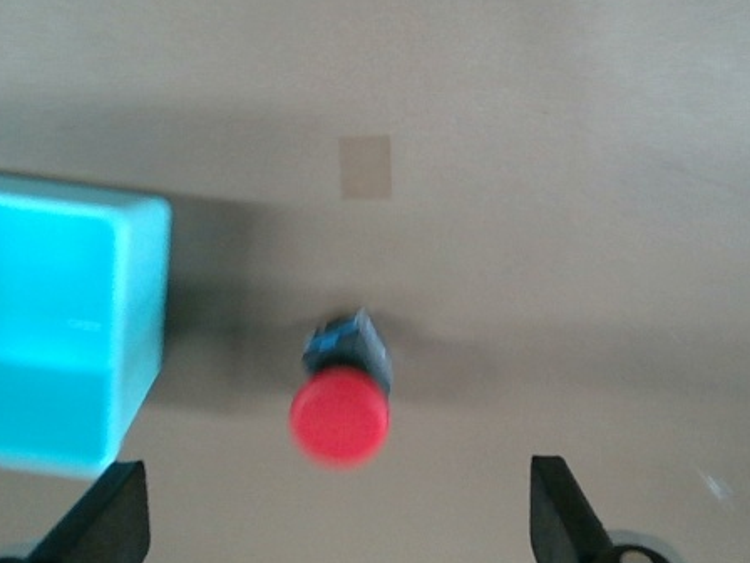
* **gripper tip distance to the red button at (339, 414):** 0.082 m
